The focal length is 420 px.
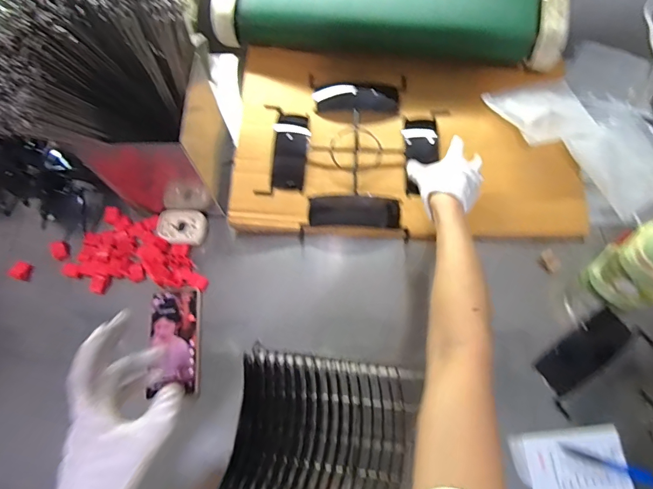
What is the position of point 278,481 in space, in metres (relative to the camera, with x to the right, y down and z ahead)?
(-0.055, 0.270, 0.474)

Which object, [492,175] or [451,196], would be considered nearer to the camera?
[451,196]

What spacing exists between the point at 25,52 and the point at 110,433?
406 millimetres

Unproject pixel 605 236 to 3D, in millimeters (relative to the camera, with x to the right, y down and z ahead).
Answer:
(442, -13, 657)

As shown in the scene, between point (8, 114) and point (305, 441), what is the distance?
1.598 ft

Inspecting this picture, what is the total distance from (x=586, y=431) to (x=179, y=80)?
71.0 centimetres

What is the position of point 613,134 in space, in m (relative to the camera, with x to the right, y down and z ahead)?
(0.444, -0.171, 0.643)

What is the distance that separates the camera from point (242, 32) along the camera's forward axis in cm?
76.3

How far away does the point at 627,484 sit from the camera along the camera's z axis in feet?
1.736

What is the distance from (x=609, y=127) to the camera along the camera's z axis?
0.652 metres

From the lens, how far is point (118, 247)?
68.3 cm

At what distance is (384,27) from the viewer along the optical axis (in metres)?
0.747

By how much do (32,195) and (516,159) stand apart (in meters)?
0.850

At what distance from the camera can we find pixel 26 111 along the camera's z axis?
439mm

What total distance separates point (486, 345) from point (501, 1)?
0.616 metres

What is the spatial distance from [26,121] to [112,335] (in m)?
0.268

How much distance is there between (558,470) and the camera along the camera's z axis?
53.5 centimetres

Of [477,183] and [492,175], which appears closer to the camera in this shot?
[477,183]

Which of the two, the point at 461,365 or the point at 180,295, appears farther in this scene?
the point at 180,295

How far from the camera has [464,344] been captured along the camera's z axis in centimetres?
36.1

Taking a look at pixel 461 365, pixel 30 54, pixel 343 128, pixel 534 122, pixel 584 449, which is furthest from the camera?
pixel 343 128

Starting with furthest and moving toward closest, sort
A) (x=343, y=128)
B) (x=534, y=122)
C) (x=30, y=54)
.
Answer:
(x=343, y=128)
(x=534, y=122)
(x=30, y=54)

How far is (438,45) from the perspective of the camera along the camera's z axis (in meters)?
0.749
